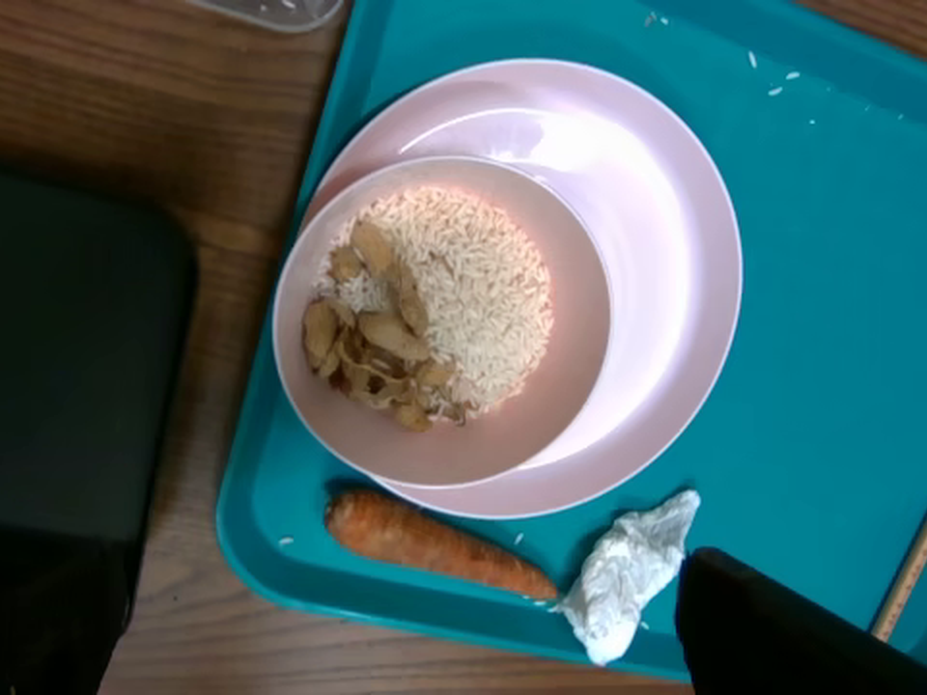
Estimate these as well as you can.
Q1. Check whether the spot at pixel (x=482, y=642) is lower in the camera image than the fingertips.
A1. Yep.

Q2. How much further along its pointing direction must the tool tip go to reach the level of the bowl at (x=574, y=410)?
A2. Roughly 130 millimetres.

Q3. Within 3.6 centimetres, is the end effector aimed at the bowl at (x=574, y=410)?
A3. Nope.

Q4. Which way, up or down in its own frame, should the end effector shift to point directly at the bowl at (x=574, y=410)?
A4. Down.

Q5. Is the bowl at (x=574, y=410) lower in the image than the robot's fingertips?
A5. Nope.

